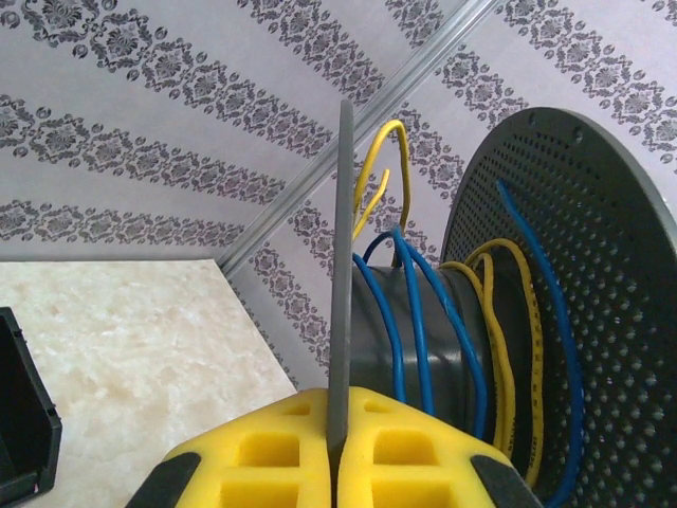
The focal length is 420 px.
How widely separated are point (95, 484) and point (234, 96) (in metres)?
0.50

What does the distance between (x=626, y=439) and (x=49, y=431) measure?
1.492 ft

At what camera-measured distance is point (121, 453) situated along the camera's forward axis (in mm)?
489

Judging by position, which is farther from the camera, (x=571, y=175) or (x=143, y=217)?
(x=143, y=217)

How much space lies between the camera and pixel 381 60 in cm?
70.0

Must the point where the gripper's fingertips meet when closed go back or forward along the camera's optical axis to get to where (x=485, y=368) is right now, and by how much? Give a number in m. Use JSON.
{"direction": "forward", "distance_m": 0.043}

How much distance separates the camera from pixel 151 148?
21.90 inches

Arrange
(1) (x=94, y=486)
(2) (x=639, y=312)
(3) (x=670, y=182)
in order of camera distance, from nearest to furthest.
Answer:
(2) (x=639, y=312) → (1) (x=94, y=486) → (3) (x=670, y=182)

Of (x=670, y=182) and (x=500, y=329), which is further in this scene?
(x=670, y=182)

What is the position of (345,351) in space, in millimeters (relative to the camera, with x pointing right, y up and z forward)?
(2, -17, 74)

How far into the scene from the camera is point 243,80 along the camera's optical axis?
1.826 ft

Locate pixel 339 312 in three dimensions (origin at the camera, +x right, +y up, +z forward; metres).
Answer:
(0.001, -0.010, 0.076)

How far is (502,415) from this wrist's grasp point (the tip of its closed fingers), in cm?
6.6

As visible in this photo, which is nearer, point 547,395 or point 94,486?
point 547,395

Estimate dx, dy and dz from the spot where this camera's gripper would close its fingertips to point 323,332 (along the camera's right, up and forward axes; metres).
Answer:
(-0.018, -0.120, 0.760)

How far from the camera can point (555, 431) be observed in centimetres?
11.9

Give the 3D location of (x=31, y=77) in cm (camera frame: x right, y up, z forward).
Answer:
(-28.7, 17.2, 39.3)

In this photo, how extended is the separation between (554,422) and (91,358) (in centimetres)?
57.5

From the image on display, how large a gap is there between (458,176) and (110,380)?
0.63 meters

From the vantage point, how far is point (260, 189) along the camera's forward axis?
0.80m

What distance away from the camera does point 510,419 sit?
0.417 feet

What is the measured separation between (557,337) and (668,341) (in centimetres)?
3.7

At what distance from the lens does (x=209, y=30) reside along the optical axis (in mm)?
466

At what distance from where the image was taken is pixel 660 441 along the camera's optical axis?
0.09 m

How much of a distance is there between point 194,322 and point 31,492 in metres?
0.37

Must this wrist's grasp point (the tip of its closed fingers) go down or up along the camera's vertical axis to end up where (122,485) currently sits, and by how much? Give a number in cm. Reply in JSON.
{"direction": "down", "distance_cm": 22.4}

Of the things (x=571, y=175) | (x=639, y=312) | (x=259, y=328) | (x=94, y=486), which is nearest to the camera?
(x=639, y=312)
